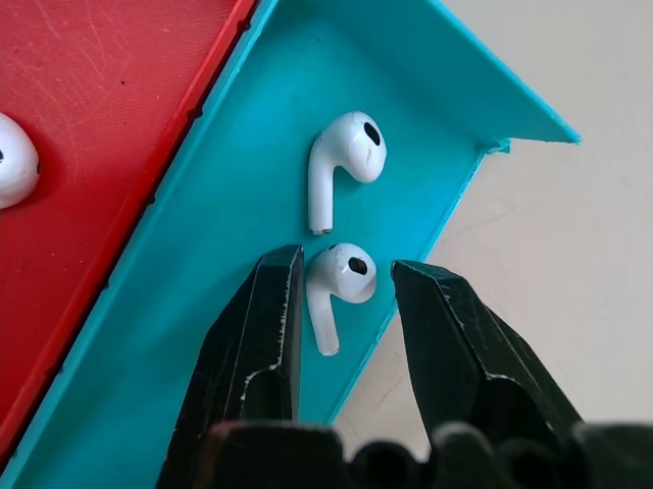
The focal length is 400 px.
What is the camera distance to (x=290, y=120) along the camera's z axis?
0.101 metres

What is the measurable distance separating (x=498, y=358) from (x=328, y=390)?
0.200 feet

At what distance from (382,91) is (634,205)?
0.103 metres

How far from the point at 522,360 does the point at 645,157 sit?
0.119m

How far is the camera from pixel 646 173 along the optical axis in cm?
13.9

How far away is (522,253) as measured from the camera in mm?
129

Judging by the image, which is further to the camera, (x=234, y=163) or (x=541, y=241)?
(x=541, y=241)

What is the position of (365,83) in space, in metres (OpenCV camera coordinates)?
(0.012, -0.043, 0.107)

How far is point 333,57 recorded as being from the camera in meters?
0.102

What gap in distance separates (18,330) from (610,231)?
0.173 metres

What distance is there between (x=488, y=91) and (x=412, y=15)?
0.027 meters

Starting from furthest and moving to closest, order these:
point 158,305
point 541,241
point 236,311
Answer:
point 541,241, point 158,305, point 236,311

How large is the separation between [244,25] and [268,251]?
52 mm

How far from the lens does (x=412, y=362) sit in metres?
0.085

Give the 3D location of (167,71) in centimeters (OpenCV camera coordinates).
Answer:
(-3.3, -3.7, 8.6)

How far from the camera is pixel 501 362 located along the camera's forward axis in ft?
0.209

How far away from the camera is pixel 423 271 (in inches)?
3.40

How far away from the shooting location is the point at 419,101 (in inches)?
4.44

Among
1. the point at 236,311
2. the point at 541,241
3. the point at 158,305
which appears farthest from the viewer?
the point at 541,241

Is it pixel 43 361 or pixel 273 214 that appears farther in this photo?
pixel 273 214

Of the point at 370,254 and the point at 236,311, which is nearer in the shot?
the point at 236,311

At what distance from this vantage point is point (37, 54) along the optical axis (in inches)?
3.18

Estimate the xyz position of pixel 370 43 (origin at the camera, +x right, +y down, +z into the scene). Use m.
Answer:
(0.013, -0.051, 0.102)
